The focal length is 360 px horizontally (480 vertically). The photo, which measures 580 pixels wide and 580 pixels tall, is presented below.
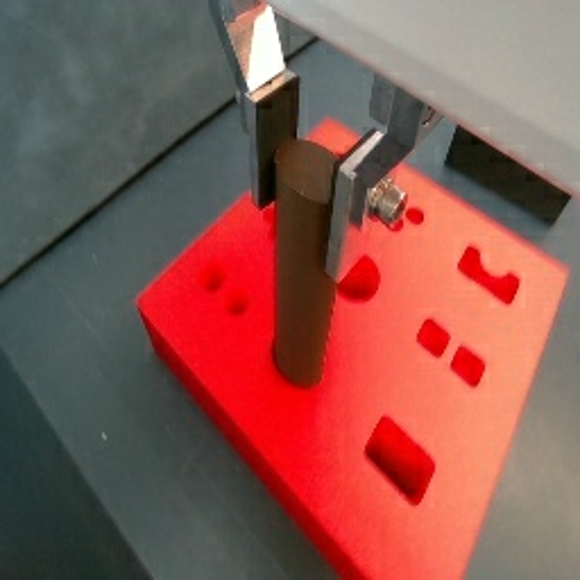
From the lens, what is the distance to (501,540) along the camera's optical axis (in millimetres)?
225

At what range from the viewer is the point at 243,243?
0.28 meters

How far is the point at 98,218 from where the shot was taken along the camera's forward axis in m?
0.36

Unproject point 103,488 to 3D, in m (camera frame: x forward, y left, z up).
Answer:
(0.239, 0.122, -0.100)

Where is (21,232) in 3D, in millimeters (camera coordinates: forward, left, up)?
(322, 240, 41)

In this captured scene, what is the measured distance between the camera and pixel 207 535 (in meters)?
0.23

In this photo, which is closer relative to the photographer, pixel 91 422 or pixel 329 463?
pixel 329 463

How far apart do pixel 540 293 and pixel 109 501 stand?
0.32 meters

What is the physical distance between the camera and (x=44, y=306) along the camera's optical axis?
1.008 feet

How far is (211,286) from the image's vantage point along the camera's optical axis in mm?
274

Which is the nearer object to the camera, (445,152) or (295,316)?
(295,316)

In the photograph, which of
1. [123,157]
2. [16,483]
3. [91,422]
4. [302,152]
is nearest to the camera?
[302,152]

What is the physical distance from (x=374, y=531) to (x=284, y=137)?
15.4cm

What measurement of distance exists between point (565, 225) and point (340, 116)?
25.8cm

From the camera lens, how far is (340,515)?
18.8cm

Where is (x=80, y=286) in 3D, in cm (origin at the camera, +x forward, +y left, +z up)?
(31.8, 18.3, 0.4)

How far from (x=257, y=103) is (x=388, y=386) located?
0.15m

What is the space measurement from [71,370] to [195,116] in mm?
256

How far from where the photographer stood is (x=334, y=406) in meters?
0.22

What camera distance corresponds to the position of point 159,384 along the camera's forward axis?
0.27 metres

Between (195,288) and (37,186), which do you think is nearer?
(195,288)

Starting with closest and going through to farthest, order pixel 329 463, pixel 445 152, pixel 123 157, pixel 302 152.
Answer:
pixel 302 152 → pixel 329 463 → pixel 123 157 → pixel 445 152

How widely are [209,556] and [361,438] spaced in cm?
11.1
